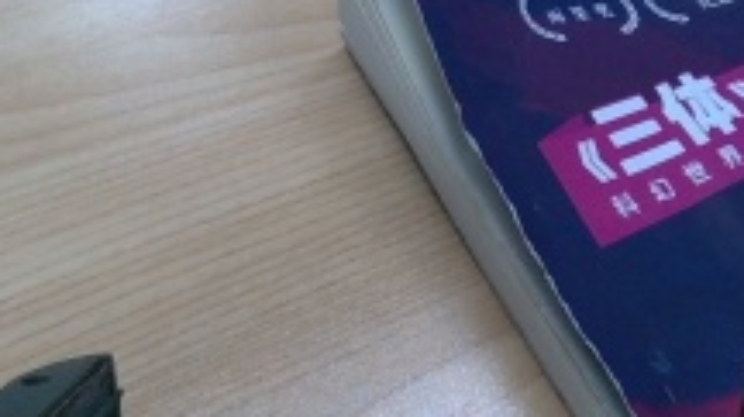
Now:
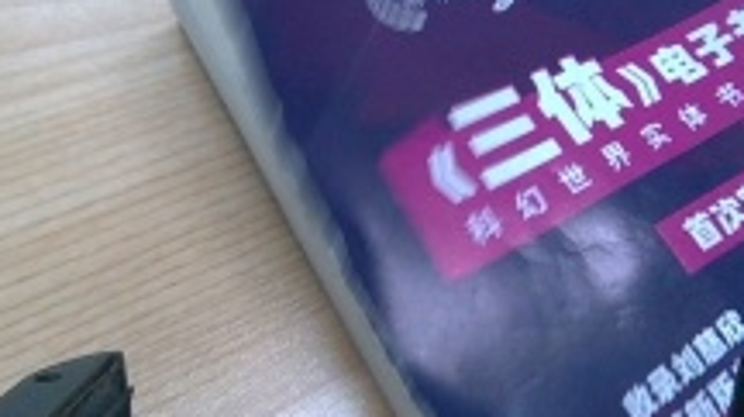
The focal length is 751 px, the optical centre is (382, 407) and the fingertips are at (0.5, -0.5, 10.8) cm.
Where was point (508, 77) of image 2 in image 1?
[636, 87]
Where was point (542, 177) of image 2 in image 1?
[670, 170]
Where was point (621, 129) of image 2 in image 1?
[734, 134]
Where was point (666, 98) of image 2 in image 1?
out of view
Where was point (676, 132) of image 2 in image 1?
out of view
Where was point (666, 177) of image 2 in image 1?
out of view
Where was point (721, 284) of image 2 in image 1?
out of view
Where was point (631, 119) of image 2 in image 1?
[741, 127]
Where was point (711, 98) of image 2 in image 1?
out of view
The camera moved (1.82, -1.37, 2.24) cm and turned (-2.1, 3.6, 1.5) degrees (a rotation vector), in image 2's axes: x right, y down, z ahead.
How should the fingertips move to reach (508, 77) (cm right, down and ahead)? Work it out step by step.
In image 1: (636, 87)
Lens distortion: small
Corrected for the turn = (636, 87) rotated by (2.1, -3.6, -1.5) degrees = (579, 54)
Shift in x = 579 - 508 = 71 px
Pixels from centre = 579 - 382 = 197 px
Depth = (focal length · move right - pixels from centre · move ahead) / shift = (751 · 1.82 - 197 · 2.24) / 71 = (1366.82 - 441.28) / 71 = 925.54 / 71 = 13.0 cm
Right of the camera = (x - centre x) · depth / focal length = (508 - 382) · 13.0 / 751 = 2.2 cm
Down from the camera = (y - centre y) · depth / focal length = (77 - 407) · 13.0 / 751 = -5.7 cm
Offset = (right, down, depth) - fingertips = (2.2, -5.7, 13.0) - (0.5, -0.5, 10.8) = (1.7, -5.2, 2.2) cm
Is that point where the fingertips would close? no
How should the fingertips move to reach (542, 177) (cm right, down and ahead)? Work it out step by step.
In image 1: (670, 170)
Lens distortion: small
Corrected for the turn = (670, 170) rotated by (2.1, -3.6, -1.5) degrees = (614, 138)
Shift in x = 614 - 542 = 72 px
Pixels from centre = 614 - 382 = 232 px
Depth = (focal length · move right - pixels from centre · move ahead) / shift = (751 · 1.82 - 232 · 2.24) / 72 = (1366.82 - 519.68) / 72 = 847.14 / 72 = 11.8 cm
Right of the camera = (x - centre x) · depth / focal length = (542 - 382) · 11.8 / 751 = 2.5 cm
Down from the camera = (y - centre y) · depth / focal length = (177 - 407) · 11.8 / 751 = -3.6 cm
Offset = (right, down, depth) - fingertips = (2.5, -3.6, 11.8) - (0.5, -0.5, 10.8) = (2.0, -3.1, 1.0) cm
Is that point where the fingertips would close? no
